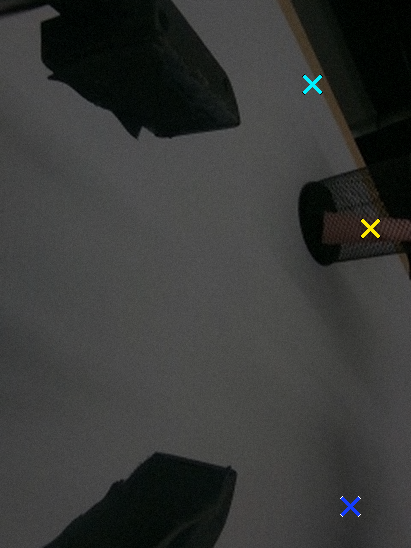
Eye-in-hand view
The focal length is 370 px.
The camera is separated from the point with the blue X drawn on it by 34.3 centimeters.
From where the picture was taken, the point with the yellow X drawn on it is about 30.7 centimeters away.
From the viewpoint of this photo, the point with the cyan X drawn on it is 41.3 centimeters away.
